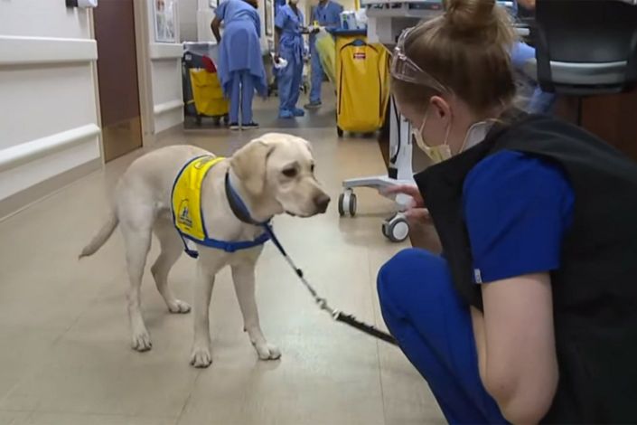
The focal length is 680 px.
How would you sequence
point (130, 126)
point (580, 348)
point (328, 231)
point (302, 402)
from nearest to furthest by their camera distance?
1. point (580, 348)
2. point (302, 402)
3. point (328, 231)
4. point (130, 126)

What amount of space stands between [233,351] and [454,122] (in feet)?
3.45

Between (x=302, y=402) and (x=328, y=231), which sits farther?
(x=328, y=231)

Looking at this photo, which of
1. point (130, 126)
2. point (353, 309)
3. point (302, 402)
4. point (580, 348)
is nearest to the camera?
point (580, 348)

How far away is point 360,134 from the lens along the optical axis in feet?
19.3

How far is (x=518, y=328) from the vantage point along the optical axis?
2.59ft

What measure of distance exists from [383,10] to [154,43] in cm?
315

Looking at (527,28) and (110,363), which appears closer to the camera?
(110,363)

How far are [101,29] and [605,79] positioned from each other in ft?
10.9

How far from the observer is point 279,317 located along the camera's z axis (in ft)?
6.61

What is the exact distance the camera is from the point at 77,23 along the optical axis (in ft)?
12.7

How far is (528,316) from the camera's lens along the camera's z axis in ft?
2.59

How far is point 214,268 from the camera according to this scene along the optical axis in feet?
5.49

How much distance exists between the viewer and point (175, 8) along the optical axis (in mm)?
6082

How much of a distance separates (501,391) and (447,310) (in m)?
0.19

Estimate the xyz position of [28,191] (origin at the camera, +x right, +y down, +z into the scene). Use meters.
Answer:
(-1.38, -0.10, 3.27)

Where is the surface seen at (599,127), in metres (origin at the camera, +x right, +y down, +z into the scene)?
(1.15, -0.35, 2.80)

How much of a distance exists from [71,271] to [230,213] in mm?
1024

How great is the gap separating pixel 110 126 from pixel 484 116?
395 centimetres

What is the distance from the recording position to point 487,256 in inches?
31.5

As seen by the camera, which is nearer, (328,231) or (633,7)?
(633,7)

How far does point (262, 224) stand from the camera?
1.62 meters

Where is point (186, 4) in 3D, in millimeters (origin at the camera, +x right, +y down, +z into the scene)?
(-1437, -2269, 7461)
